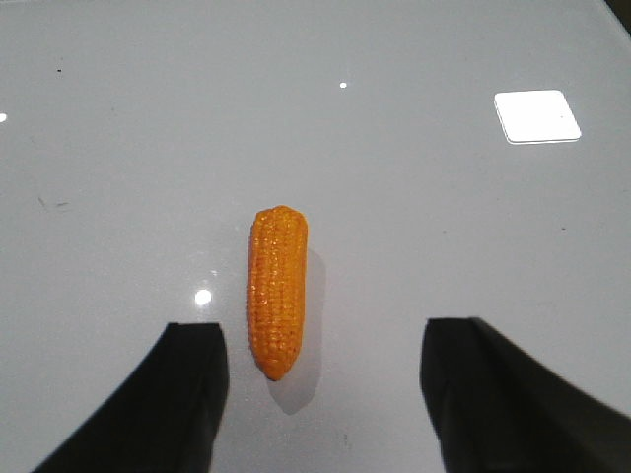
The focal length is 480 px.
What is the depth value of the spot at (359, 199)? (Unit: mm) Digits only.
440
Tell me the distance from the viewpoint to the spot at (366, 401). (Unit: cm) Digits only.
33.5
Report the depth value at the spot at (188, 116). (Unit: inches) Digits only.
20.4
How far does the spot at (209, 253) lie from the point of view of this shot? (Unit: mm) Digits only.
414
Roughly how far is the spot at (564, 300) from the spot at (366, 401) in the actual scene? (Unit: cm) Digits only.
17.2
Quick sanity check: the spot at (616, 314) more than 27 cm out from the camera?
yep
